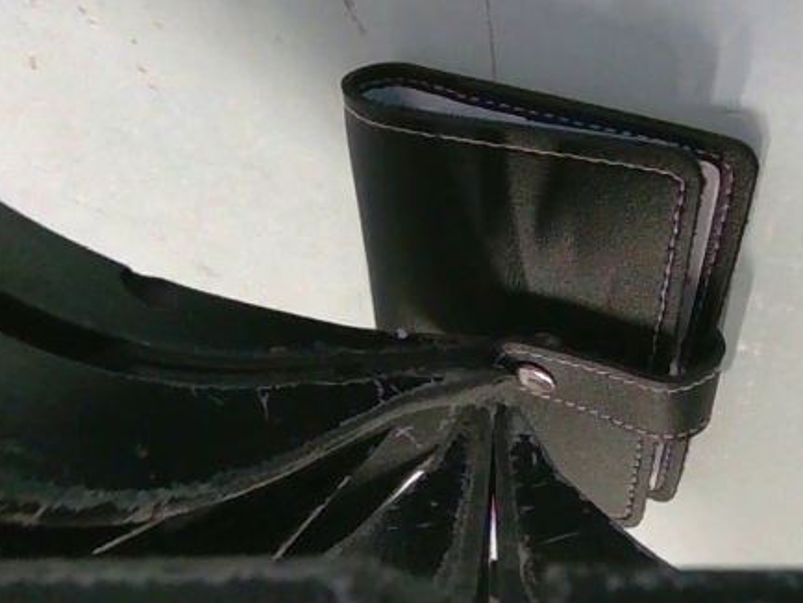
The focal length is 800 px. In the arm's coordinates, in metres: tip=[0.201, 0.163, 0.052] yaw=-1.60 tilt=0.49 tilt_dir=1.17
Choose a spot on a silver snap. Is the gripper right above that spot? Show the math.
Silver snap: pixel (537, 380)
Going straight down, the gripper lands at: (550, 336)
Offset right in the image: about -0.001 m
Offset up in the image: about -0.009 m
Image right, in the arm's axes = (cos(yaw), sin(yaw)) = (cos(-1.60), sin(-1.60)) = (-0.029, -1.000)
Image up, in the arm's axes = (-sin(yaw), cos(yaw)) = (1.000, -0.029)
Move = offset right * image right + offset up * image up = -0.001 * (-0.029, -1.000) + (-0.009) * (1.000, -0.029) = (-0.009, 0.001) m
Target = tip + move = (0.201, 0.163) + (-0.009, 0.001) = (0.192, 0.164) m
Distance to move = sqrt((-0.009)^2 + 0.001^2) = 0.009 m
Lined up (within 0.02 m)? 0.009 < 0.02, so yes
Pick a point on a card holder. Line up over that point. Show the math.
Card holder: pixel (552, 206)
Going straight down, the gripper lands at: (550, 336)
Offset right in the image: about -0.001 m
Offset up in the image: about 0.032 m
Image right, in the arm's axes = (cos(yaw), sin(yaw)) = (cos(-1.60), sin(-1.60)) = (-0.029, -1.000)
Image up, in the arm's axes = (-sin(yaw), cos(yaw)) = (1.000, -0.029)
Move = offset right * image right + offset up * image up = -0.001 * (-0.029, -1.000) + 0.032 * (1.000, -0.029) = (0.032, 0.000) m
Target = tip + move = (0.201, 0.163) + (0.032, 0.000) = (0.233, 0.163) m
Distance to move = sqrt(0.032^2 + 0.000^2) = 0.032 m
Lined up to begin with (within 0.02 m)? 0.032 >= 0.02, so no
